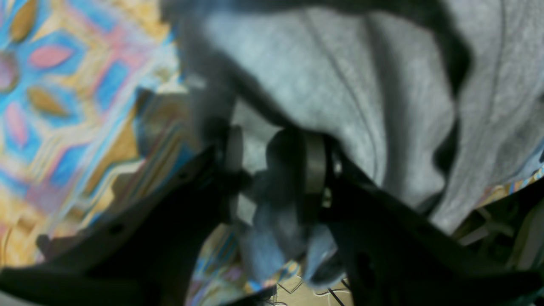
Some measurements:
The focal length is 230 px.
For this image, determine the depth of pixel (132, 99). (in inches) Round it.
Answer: 4 inches
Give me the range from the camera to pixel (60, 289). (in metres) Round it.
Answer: 0.04 metres
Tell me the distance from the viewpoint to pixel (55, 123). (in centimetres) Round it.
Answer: 9 centimetres
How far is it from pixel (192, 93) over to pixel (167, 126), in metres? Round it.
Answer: 0.02 metres
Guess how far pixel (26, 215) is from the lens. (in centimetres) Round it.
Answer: 10 centimetres
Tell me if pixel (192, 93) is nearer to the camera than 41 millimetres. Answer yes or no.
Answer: no
